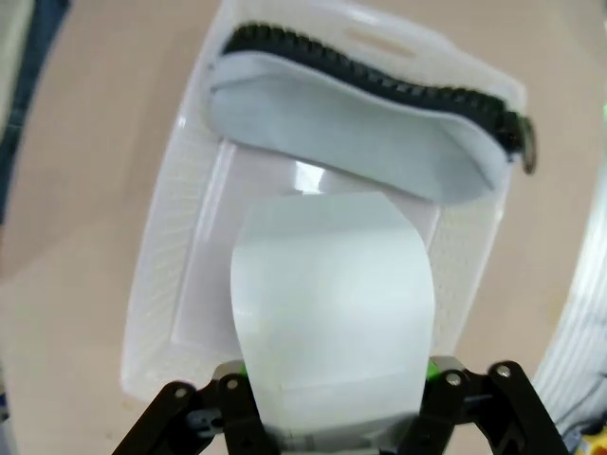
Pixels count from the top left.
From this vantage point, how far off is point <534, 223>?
About 0.277 m.
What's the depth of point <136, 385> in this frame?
About 0.208 m.
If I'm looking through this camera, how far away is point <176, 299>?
About 0.270 m.
